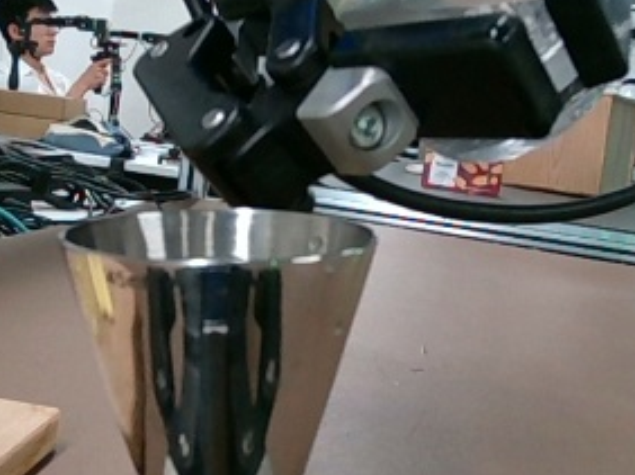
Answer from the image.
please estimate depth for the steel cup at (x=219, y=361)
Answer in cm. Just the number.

11.1

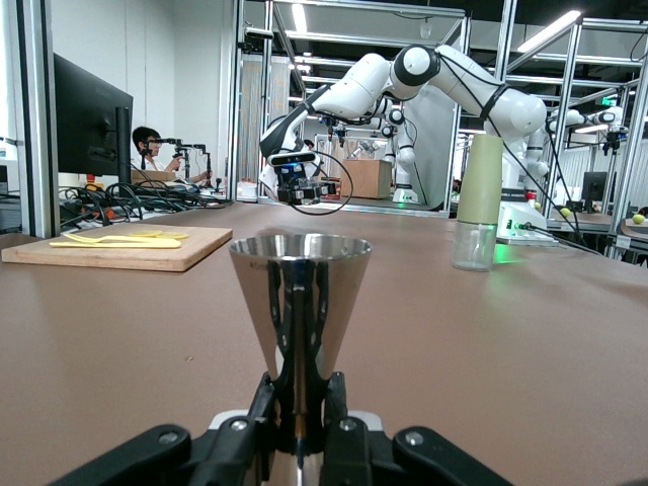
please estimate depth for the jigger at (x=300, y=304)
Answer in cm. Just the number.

11.5

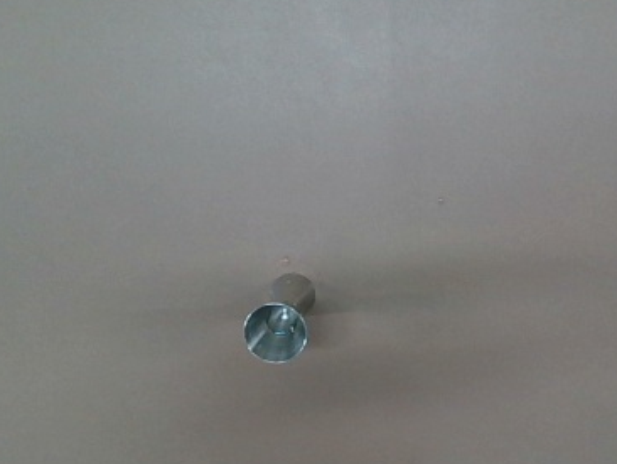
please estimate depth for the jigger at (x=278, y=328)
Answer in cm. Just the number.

51.1

